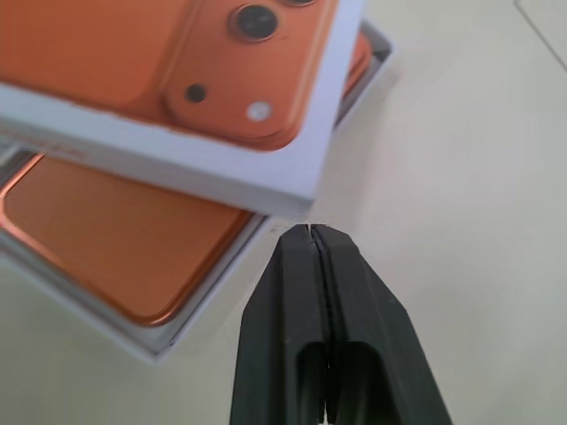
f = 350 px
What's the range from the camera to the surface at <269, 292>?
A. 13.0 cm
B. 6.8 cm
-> B
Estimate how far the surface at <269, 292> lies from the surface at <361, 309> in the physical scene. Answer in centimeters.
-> 1.8 cm
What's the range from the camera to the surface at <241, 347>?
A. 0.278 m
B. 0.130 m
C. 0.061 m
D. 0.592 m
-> C
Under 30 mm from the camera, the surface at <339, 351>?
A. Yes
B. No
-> B
